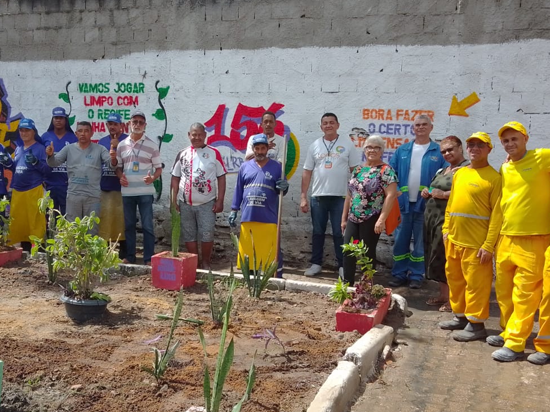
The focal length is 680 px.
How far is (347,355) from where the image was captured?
180 inches

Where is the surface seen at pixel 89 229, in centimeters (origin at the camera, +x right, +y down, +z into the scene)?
(-166, 21, 596)

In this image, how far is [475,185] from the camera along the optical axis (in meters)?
5.58

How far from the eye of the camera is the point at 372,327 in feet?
17.6

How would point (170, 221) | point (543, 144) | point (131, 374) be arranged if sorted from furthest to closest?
point (170, 221) → point (543, 144) → point (131, 374)

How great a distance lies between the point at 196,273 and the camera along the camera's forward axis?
6.79 m

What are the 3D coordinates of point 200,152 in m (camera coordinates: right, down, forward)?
(-0.79, -0.57, 7.23)

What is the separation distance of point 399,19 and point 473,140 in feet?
8.67

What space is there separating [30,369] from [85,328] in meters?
0.92

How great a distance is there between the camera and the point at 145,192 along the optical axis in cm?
764

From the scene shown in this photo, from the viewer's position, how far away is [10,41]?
9.27m

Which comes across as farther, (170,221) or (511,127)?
(170,221)

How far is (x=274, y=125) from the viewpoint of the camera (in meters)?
7.73

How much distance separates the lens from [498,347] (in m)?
5.48

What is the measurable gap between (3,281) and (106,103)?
128 inches

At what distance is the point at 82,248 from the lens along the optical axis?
5.40m

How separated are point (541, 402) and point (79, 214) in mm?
5074

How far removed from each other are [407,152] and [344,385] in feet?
12.1

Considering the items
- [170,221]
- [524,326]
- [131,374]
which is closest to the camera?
[131,374]

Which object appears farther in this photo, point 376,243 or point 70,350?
point 376,243

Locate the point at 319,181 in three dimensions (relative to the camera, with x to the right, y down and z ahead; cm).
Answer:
(47, -26, 739)

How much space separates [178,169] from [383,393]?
374 centimetres

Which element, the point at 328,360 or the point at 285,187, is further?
the point at 285,187
